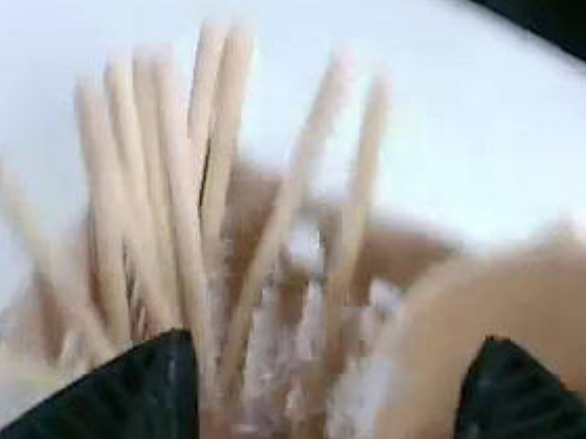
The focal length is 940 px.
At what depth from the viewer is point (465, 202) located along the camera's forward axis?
0.418m

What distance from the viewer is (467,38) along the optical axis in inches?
18.32

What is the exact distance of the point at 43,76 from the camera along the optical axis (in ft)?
1.440

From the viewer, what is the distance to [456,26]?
1.538 feet

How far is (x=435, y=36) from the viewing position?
18.30 inches

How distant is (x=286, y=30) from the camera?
461mm

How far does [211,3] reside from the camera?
0.467 m

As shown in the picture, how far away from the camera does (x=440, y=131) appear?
436 millimetres

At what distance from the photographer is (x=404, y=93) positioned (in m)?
0.446
